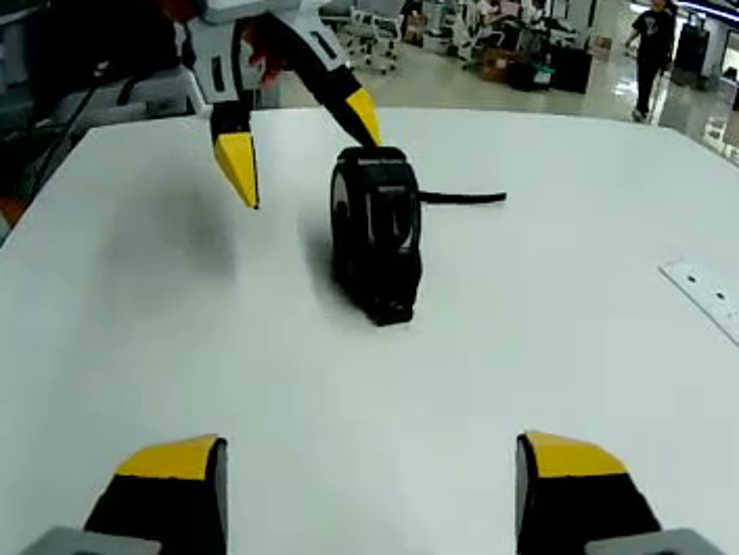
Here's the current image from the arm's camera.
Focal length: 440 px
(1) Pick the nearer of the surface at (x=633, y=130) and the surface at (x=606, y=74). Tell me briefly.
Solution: It looks like the surface at (x=633, y=130) is nearer.
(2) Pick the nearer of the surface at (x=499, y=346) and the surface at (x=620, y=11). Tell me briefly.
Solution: It looks like the surface at (x=499, y=346) is nearer.
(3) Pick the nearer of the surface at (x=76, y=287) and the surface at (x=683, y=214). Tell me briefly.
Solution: It looks like the surface at (x=76, y=287) is nearer.
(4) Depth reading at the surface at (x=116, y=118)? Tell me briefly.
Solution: I'd estimate 35.0 inches.
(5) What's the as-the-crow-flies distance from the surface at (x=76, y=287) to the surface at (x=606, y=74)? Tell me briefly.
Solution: It's about 231.6 inches.
